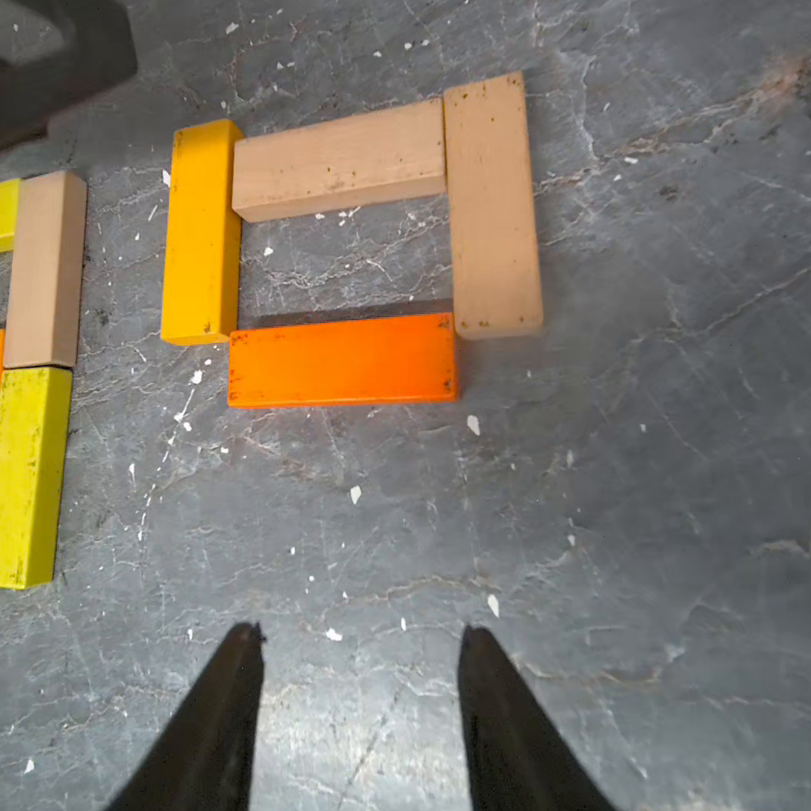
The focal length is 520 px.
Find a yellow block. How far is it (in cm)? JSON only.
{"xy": [201, 273], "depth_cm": 21.6}
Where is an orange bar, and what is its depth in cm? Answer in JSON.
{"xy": [385, 360], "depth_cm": 18.7}
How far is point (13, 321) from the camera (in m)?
0.24
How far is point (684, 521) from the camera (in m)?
0.16
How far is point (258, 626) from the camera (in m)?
0.20
